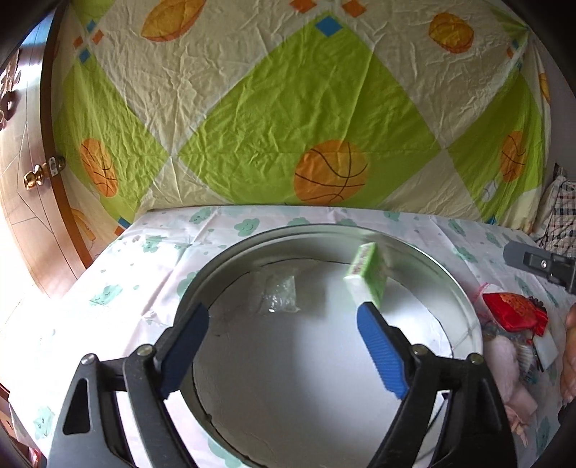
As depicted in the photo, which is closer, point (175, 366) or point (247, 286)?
point (175, 366)

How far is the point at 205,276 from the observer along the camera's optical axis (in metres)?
0.210

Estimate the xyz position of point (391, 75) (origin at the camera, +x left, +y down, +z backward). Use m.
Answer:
(-0.195, -0.301, -0.264)

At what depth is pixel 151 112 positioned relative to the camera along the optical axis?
1.045ft

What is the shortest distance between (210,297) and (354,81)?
39.5 centimetres

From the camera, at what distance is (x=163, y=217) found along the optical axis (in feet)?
1.488

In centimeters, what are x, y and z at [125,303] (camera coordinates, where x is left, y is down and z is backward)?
(21.4, 7.8, -23.9)

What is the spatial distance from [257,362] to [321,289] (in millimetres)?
116

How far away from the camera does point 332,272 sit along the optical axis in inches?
10.94

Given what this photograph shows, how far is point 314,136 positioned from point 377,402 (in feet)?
1.278

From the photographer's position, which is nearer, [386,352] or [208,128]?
[386,352]

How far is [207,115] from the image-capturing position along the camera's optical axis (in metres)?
0.331

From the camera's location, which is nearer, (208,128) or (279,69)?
(279,69)

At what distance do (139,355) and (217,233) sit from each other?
33.4cm

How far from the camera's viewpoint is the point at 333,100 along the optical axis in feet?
1.010

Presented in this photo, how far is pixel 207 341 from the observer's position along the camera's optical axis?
0.636ft

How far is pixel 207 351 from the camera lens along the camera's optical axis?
18.4 centimetres
